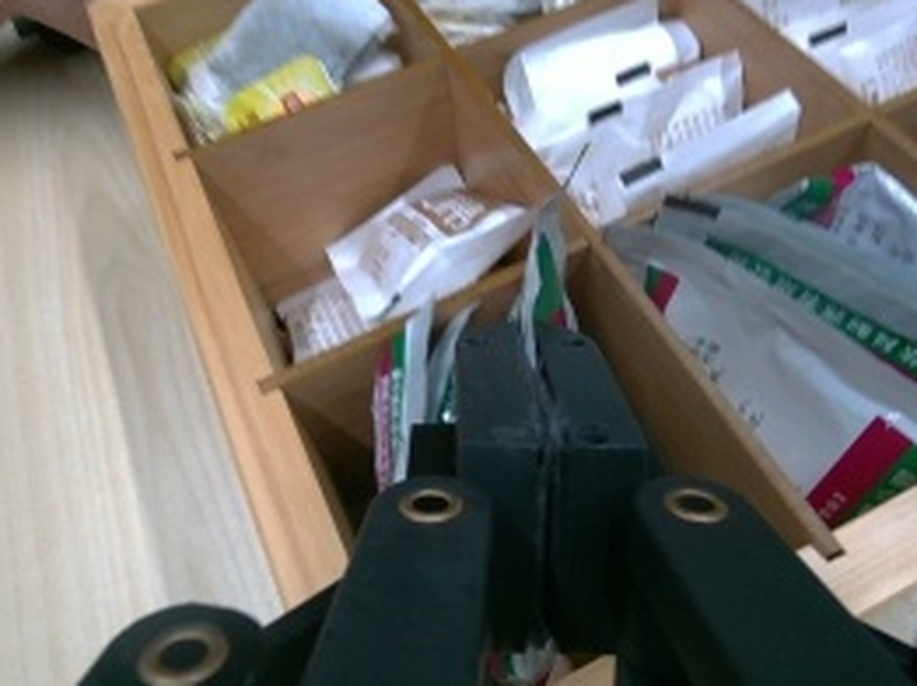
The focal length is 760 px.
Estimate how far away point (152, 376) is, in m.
0.23
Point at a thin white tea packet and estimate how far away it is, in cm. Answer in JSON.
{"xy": [435, 236], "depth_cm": 17.8}
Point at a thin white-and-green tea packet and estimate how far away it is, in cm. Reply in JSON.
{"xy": [855, 201], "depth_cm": 15.8}
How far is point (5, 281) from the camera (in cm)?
26.1
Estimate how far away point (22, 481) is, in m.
0.22
